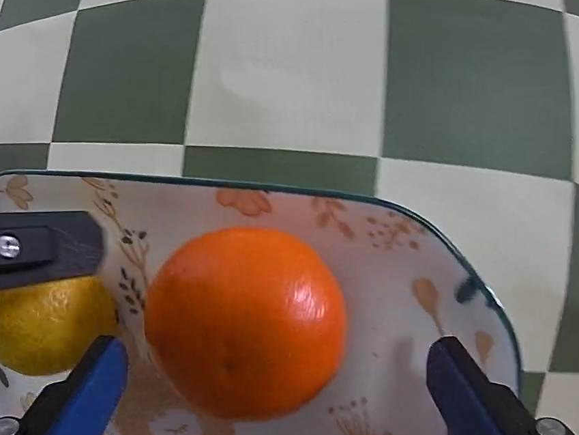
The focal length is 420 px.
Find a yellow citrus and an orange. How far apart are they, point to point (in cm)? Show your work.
Yellow citrus: pixel (39, 329), depth ~ 12.2 cm
Orange: pixel (245, 321), depth ~ 10.8 cm
Difference in the image plane ~ 7.1 cm
Depth difference = 12.2 - 10.8 = 1.4 cm
Total distance = sqrt(difference in the image plane**2 + depth difference**2) = sqrt(7.1**2 + 1.4**2) = 7.2 cm
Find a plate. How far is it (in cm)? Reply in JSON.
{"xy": [414, 240], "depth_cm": 12.2}
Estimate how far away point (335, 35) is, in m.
0.153
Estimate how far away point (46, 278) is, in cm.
9.7
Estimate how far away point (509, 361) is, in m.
0.111
